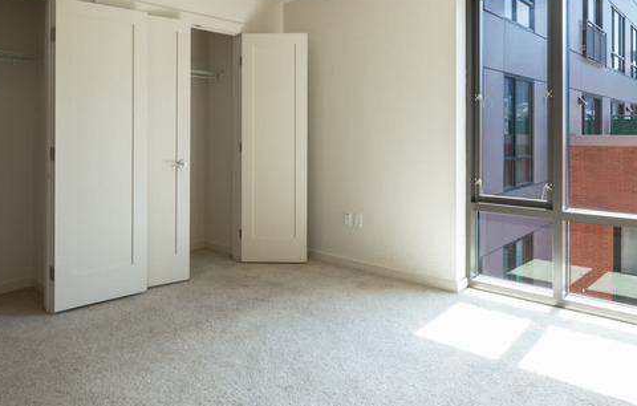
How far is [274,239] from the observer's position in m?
5.05

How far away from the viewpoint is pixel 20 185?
14.5 ft

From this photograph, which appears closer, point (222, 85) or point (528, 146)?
point (528, 146)

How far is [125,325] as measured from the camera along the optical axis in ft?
11.6

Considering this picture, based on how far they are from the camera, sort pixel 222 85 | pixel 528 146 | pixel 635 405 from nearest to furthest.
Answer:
pixel 635 405 < pixel 528 146 < pixel 222 85

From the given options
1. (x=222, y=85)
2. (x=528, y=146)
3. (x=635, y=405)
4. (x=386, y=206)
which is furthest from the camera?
(x=222, y=85)

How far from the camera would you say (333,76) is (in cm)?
489

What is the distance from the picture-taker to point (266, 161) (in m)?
4.96

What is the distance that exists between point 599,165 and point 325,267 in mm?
2548

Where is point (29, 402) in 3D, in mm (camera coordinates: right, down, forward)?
(-1357, 940, 2542)

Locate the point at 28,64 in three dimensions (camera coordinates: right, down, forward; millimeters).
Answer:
(-2408, -1161, 4363)

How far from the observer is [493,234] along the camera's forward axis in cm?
416

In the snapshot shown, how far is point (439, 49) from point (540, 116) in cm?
96

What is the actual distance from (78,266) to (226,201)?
1.99 meters

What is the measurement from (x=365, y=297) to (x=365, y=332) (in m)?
0.69

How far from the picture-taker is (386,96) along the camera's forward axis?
445cm

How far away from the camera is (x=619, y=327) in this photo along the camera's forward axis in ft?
10.9

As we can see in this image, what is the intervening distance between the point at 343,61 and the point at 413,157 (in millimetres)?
1207

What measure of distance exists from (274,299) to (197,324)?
681 millimetres

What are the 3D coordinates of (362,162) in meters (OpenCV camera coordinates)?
(0.42, -0.38, 4.71)

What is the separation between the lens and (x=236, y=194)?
16.7 feet

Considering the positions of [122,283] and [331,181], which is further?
[331,181]
